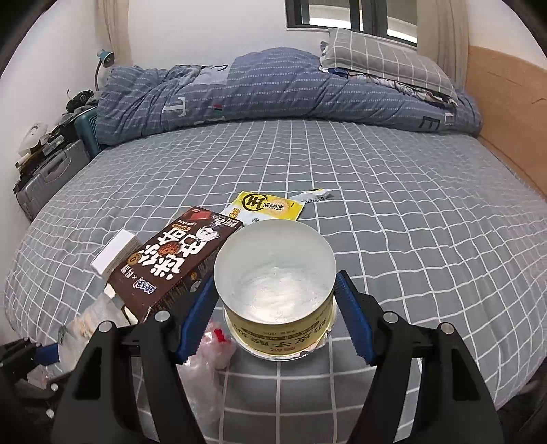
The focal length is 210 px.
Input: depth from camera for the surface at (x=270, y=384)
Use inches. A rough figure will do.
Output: 6 in, roughly.
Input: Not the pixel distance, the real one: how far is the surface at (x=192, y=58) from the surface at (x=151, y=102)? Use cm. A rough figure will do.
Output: That's roughly 40 cm.
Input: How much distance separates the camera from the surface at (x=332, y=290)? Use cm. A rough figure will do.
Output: That's 10 cm.
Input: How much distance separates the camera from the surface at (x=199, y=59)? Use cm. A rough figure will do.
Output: The camera is 83 cm from the surface at (x=199, y=59).
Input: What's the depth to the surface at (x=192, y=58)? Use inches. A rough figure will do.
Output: The camera is 32 in from the surface at (x=192, y=58).
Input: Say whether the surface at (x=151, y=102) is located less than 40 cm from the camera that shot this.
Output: Nope
